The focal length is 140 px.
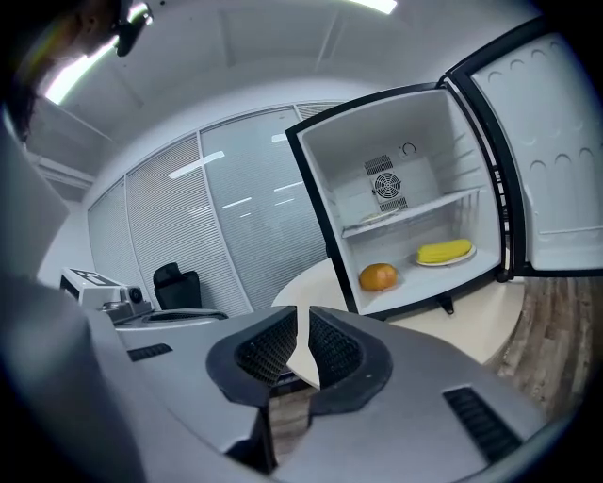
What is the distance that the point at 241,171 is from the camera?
1.20 metres

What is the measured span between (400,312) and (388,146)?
18.44 inches

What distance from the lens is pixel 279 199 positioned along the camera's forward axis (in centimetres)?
125.2

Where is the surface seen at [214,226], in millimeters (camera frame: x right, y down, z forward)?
(-789, -104, 1146)

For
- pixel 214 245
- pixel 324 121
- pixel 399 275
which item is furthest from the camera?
pixel 214 245

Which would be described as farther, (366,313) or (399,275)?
(399,275)

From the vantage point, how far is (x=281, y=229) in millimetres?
1249

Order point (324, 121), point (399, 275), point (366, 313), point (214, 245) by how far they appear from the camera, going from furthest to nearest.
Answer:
1. point (214, 245)
2. point (399, 275)
3. point (366, 313)
4. point (324, 121)

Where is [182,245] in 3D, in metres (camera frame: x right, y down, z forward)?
(-1.123, 0.067, 1.092)

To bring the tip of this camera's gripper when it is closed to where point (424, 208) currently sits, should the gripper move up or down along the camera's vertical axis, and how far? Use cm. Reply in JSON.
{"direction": "up", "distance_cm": 11.7}

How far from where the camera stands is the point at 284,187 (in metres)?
1.26

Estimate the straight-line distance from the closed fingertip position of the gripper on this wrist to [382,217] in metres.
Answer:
0.29

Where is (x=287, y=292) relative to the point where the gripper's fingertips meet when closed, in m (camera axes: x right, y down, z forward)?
(-0.065, 0.204, 0.540)

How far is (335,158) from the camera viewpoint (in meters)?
0.38

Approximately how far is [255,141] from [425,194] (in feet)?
4.85

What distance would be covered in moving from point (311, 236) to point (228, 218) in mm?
764

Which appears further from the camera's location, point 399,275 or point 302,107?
point 302,107

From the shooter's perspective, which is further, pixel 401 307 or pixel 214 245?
pixel 214 245

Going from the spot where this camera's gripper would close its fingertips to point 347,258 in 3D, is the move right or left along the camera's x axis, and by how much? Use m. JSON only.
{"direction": "right", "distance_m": 0.096}

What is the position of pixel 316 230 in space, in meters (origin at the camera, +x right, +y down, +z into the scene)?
(0.121, -0.073, 1.309)

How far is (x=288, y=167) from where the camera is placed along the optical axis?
4.186 ft

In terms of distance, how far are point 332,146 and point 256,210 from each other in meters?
1.01

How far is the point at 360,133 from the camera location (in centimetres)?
29.6

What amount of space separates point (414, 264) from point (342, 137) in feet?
1.30

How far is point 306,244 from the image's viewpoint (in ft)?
4.23

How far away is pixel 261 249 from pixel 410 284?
1118mm

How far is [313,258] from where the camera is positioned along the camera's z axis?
1.30 m
